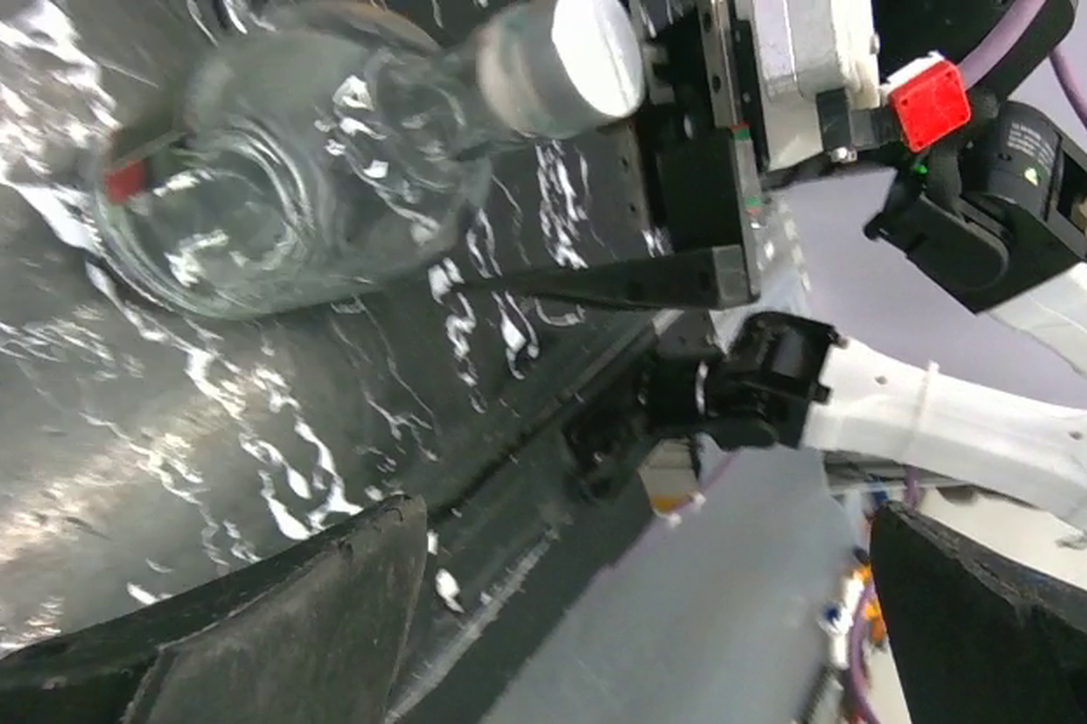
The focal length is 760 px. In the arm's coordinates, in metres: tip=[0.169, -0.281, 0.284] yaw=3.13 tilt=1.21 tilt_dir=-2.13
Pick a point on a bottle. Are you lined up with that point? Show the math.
Bottle: at (293, 183)
Going straight down, the gripper lands at: (121, 483)
Gap right in the image ≈ 0.004 m
Gap up in the image ≈ 0.099 m
Image right, in the arm's axes = (cos(yaw), sin(yaw)) = (cos(3.13), sin(3.13)) = (-1.000, 0.012)
Image up, in the arm's axes = (-sin(yaw), cos(yaw)) = (-0.012, -1.000)
Move = gap right * image right + gap up * image up = 0.004 * (-1.000, 0.012) + 0.099 * (-0.012, -1.000) = (-0.005, -0.099) m
Goal = tip + move = (0.169, -0.281) + (-0.005, -0.099) = (0.164, -0.380) m
Distance to move = sqrt((-0.005)^2 + (-0.099)^2) = 0.099 m
Lined up (within 0.02 m)? 0.099 >= 0.02, so no
